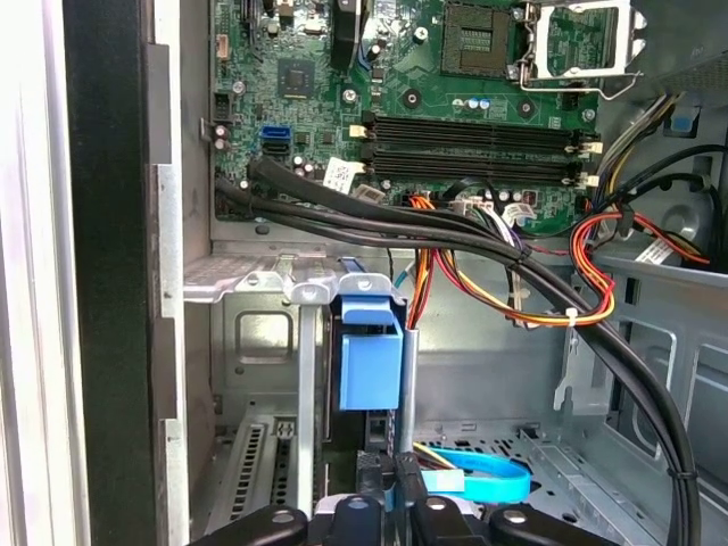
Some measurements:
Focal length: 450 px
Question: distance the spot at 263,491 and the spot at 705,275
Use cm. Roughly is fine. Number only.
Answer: 24

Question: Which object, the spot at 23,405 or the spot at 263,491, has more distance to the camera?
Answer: spot at 263,491

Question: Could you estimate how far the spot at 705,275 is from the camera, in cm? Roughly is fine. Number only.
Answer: 21

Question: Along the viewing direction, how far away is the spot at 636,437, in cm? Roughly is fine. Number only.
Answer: 30

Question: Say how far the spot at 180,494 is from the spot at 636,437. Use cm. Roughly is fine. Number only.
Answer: 30

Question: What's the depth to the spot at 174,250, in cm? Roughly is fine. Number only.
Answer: 13

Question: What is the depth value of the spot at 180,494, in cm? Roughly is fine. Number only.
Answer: 14

